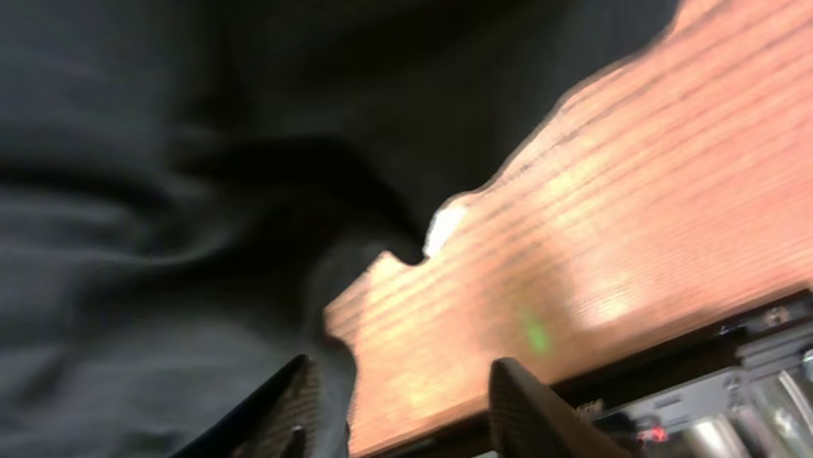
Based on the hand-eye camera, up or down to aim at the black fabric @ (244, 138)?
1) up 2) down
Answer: 1)
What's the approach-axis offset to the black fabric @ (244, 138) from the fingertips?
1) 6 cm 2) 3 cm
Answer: 1)
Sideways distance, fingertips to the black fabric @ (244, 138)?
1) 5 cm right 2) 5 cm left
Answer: 2)
